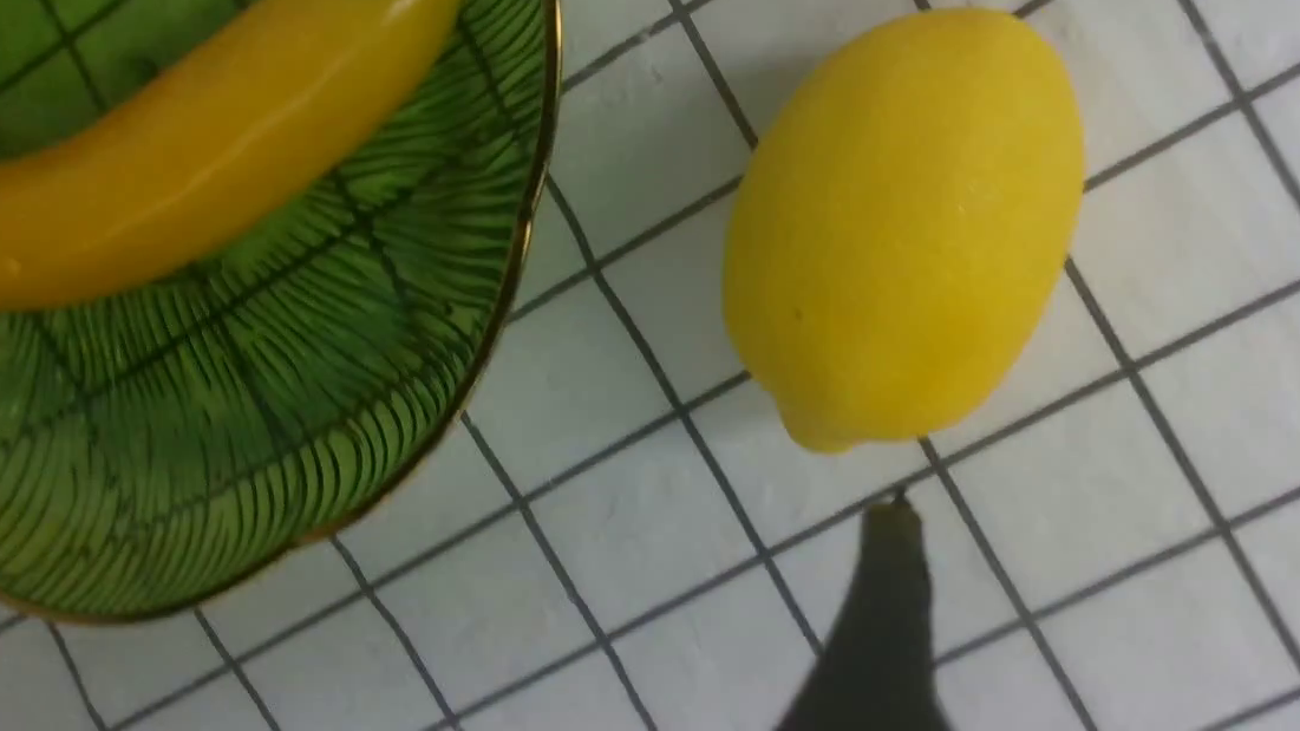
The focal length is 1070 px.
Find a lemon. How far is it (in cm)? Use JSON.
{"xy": [909, 189], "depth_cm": 18.2}
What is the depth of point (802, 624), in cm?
25.9
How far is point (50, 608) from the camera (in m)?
0.251
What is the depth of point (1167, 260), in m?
0.233
